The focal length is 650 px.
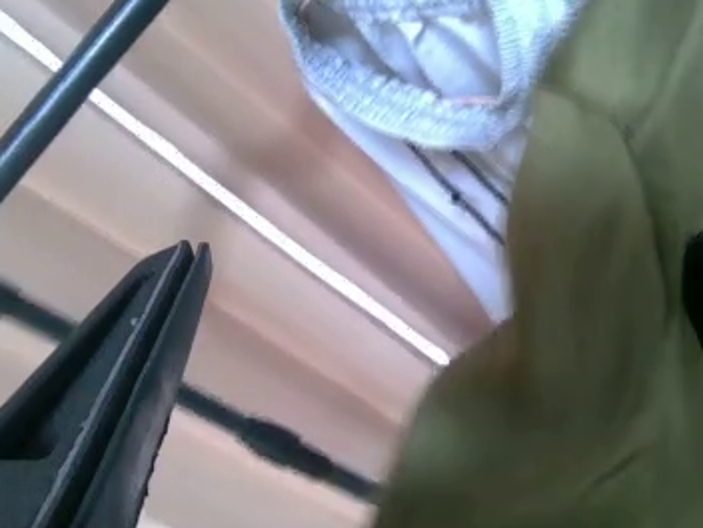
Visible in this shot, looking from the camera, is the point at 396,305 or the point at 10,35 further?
the point at 396,305

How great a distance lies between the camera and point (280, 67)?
0.66 meters

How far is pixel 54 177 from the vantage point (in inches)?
23.73

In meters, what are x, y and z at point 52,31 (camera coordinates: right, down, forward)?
(-0.248, -0.194, 0.562)

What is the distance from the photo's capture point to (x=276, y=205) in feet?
2.35

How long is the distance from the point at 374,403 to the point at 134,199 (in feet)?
1.38

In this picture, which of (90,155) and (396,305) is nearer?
(90,155)

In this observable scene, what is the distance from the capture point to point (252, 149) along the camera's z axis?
68.2cm

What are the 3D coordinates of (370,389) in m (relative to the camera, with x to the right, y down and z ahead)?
(0.026, 0.167, 0.862)

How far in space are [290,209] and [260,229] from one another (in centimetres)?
4.3

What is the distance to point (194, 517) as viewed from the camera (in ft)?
2.70

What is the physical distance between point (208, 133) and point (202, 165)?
0.106ft

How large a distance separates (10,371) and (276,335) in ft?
0.89

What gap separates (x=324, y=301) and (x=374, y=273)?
80 millimetres

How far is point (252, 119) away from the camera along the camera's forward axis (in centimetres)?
66.9

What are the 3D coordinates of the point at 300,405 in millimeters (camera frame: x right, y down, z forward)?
(-64, 179, 825)

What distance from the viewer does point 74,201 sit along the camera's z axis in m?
0.62

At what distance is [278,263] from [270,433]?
0.735 feet

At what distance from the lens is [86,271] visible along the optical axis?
2.120 ft

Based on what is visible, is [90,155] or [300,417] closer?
[90,155]

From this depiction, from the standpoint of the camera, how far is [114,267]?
2.163 feet
